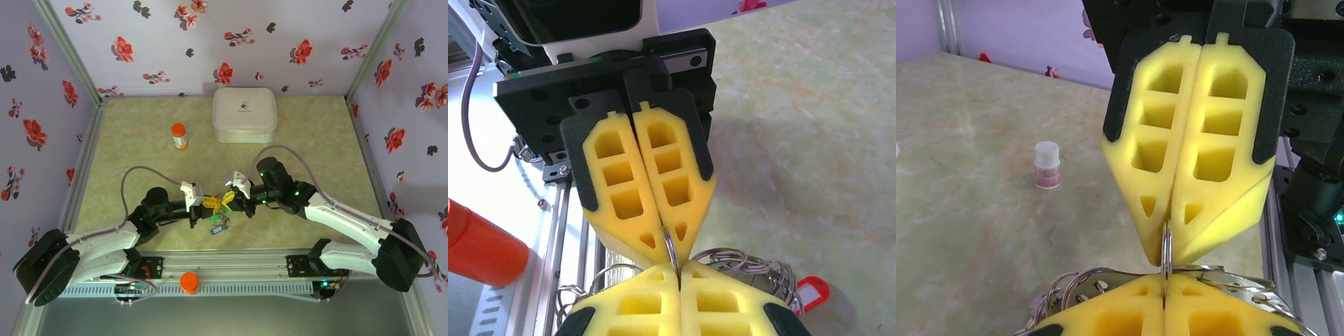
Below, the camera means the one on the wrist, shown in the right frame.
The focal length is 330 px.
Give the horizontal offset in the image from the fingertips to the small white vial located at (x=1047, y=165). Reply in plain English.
About 13.5 cm left, I think.
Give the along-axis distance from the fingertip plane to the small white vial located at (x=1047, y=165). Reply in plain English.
25.1 cm.
